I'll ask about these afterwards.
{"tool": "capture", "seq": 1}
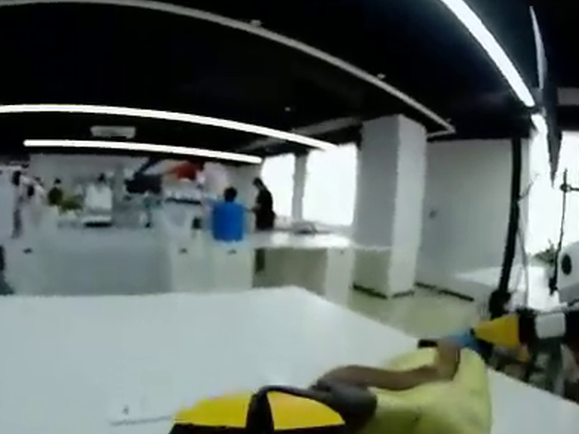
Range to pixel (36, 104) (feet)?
11.1
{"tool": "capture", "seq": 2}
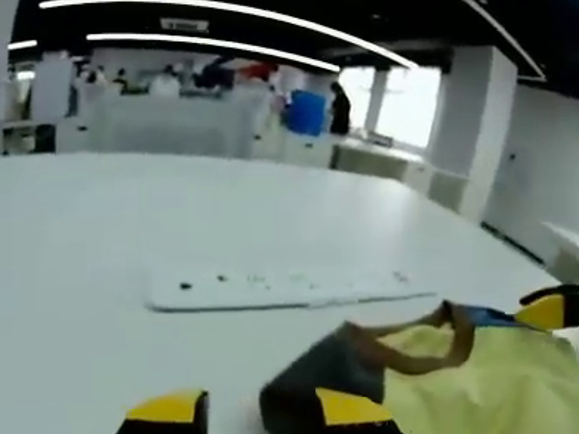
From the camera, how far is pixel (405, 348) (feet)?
0.7
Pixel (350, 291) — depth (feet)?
0.9
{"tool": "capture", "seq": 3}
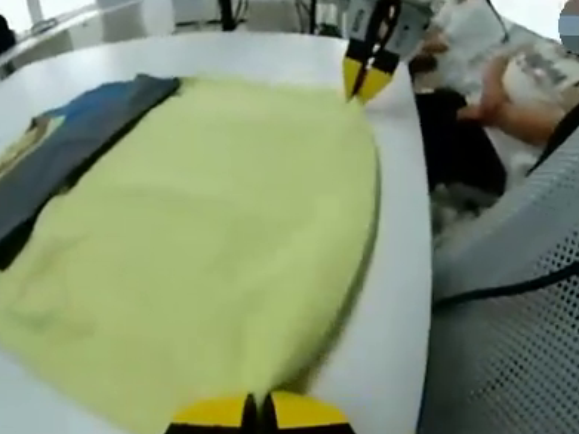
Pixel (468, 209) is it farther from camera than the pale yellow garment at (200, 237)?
yes
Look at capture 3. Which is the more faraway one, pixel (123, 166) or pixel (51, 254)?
pixel (123, 166)
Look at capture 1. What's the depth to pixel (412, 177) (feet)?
14.2
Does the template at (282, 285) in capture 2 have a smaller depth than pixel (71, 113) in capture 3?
yes
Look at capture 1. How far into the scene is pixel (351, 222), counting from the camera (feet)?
16.0
